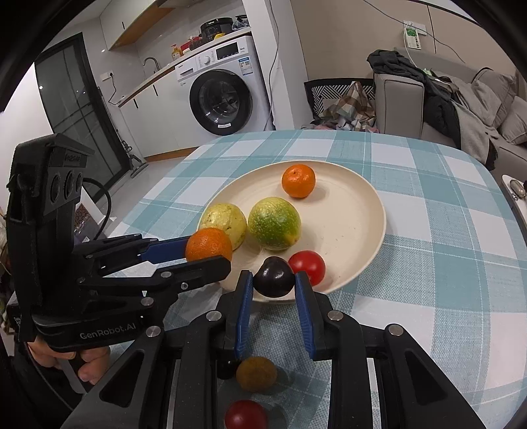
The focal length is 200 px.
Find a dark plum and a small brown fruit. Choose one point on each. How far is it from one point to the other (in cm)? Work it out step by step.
Dark plum: pixel (274, 276), depth ~ 11.7 cm
Small brown fruit: pixel (256, 374), depth ~ 10.6 cm
Difference across the image ~ 6.6 cm
Depth difference = 11.7 - 10.6 = 1.1 cm
Straight-line distance = sqrt(difference across the image**2 + depth difference**2) = sqrt(6.6**2 + 1.1**2) = 6.7 cm
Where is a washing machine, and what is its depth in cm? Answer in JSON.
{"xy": [224, 96], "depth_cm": 126.0}
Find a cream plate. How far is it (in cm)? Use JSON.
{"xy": [362, 211], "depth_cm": 20.3}
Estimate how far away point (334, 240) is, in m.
0.192
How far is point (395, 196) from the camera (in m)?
0.219
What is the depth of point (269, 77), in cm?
91.0
